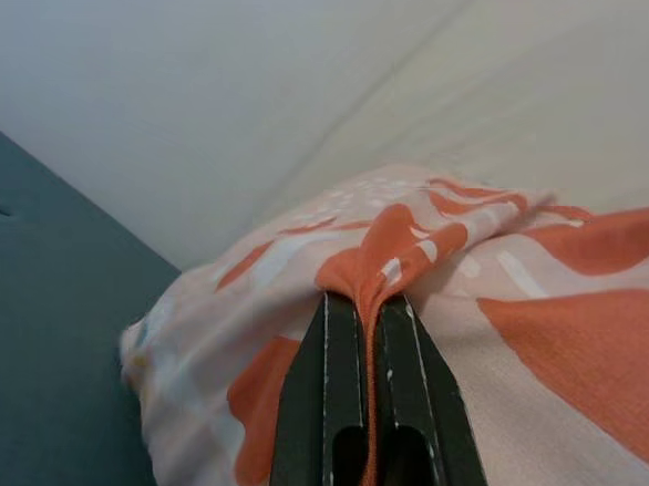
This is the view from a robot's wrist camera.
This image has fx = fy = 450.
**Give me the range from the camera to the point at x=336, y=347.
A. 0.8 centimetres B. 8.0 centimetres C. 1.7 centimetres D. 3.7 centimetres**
B

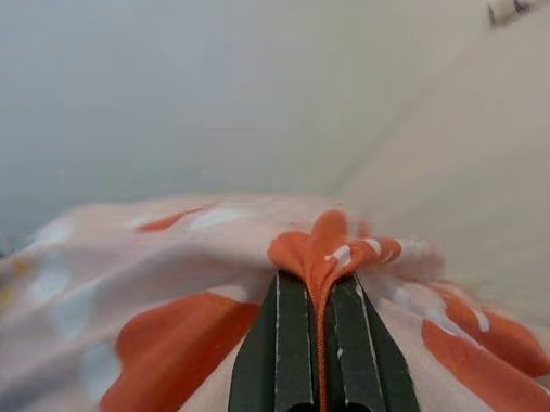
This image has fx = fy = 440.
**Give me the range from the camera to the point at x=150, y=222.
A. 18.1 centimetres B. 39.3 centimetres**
A

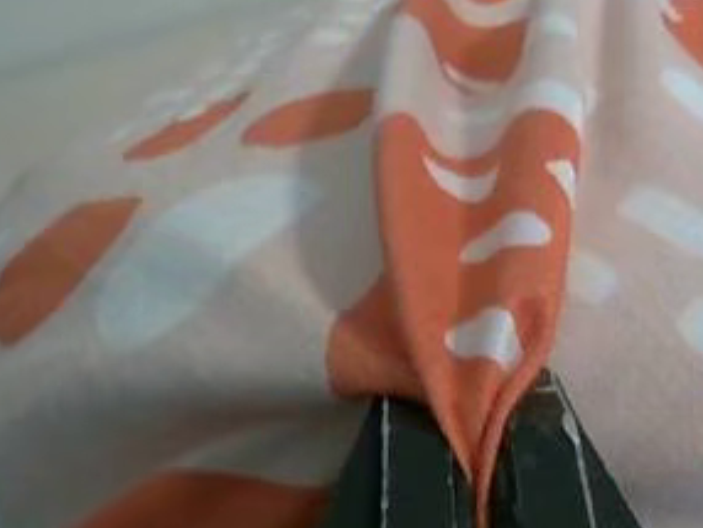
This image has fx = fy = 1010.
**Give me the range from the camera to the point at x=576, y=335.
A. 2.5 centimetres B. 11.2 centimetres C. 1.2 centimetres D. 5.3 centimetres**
B

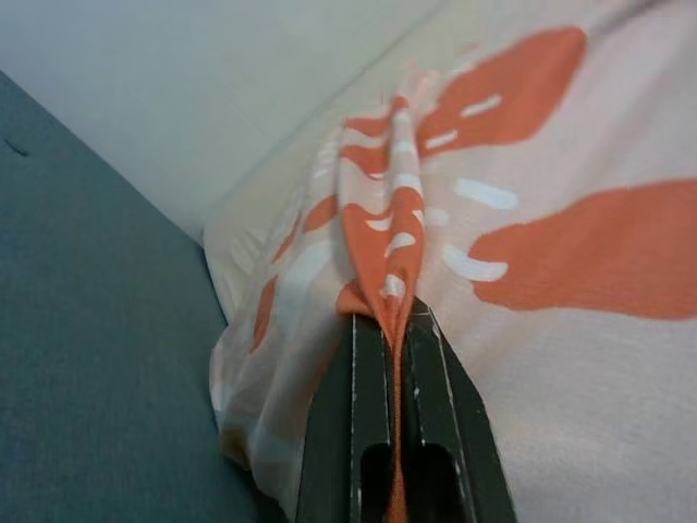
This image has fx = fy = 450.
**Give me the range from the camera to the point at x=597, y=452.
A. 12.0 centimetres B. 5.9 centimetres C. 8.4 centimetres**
C

